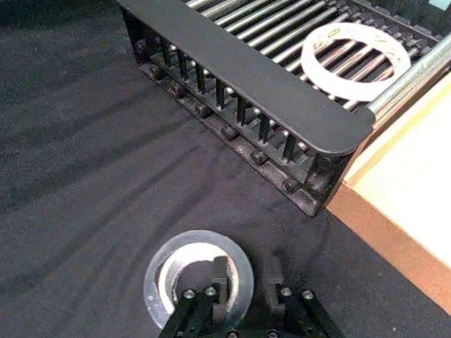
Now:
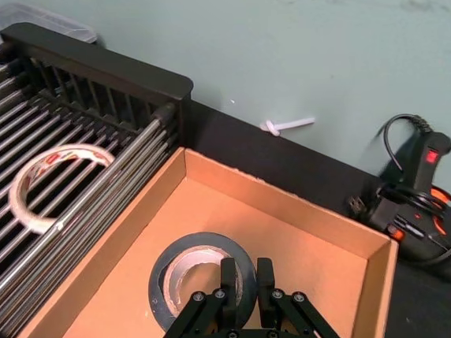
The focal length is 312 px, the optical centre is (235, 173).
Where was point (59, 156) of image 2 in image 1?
[340, 31]
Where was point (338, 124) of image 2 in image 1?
out of view
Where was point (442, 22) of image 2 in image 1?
out of view
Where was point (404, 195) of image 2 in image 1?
out of view
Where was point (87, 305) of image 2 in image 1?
[373, 166]
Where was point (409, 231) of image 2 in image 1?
out of view
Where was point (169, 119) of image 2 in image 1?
out of view
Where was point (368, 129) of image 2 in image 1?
out of view
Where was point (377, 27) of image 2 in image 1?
out of view
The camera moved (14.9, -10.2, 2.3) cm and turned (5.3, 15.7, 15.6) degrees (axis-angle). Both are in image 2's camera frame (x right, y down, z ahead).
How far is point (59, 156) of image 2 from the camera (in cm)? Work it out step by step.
In image 1: (340, 31)
Lens distortion: small
With the camera's turn undone = (340, 31) rotated by (-5.3, -15.7, -15.6) degrees = (215, 59)
Parallax in x = 215 − 59 = 156 px
Pixels from centre = 215 − 235 = -20 px
Depth = (focal length × move right − pixels from centre × move ahead) / parallax = (312 × 14.9 − (-20) × 2.3) / 156 = (4648.8 − (-46)) / 156 = 4694.8 / 156 = 30.1 cm
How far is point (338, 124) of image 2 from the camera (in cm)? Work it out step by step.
In image 1: out of view, so can't triangulate
Estimated depth ≈ 32.8 cm
